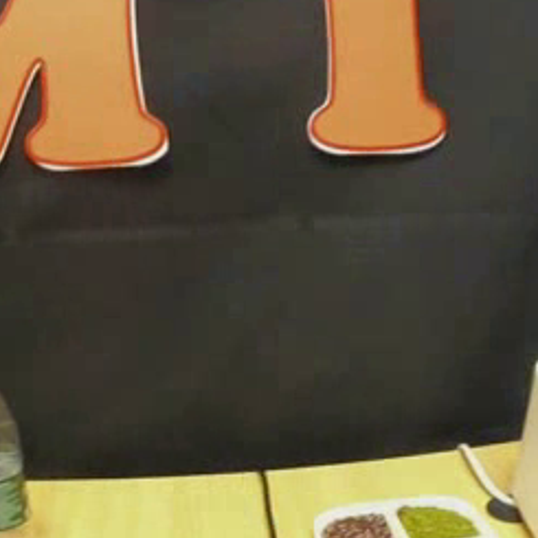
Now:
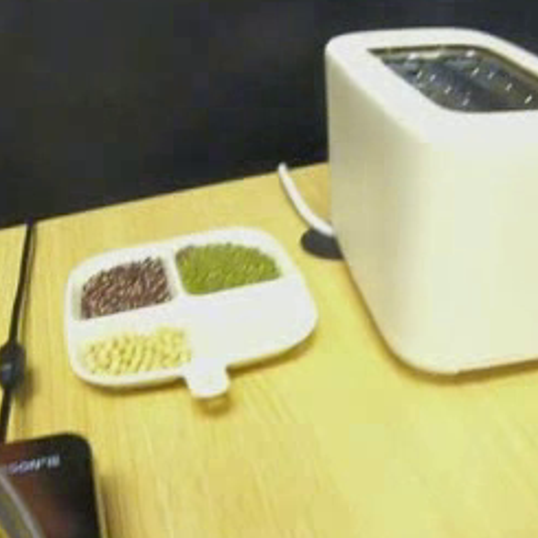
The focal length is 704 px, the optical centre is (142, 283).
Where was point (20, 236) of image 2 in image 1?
[255, 480]
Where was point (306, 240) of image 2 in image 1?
[491, 507]
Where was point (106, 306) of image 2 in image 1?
out of view
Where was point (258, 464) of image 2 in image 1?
out of view
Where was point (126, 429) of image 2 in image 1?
out of view
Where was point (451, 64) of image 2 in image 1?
out of view
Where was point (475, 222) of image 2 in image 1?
out of view
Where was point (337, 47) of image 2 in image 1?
out of view
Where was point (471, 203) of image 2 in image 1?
out of view
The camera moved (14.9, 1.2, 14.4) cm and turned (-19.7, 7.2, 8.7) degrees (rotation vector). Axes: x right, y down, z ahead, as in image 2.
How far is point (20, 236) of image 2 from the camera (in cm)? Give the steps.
Match in image 1: (255, 480)
Lens distortion: too large to triangulate
Estimated depth: about 62.4 cm
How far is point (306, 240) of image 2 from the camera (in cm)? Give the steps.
Match in image 1: (491, 507)
Lens distortion: too large to triangulate
Estimated depth: about 50.5 cm
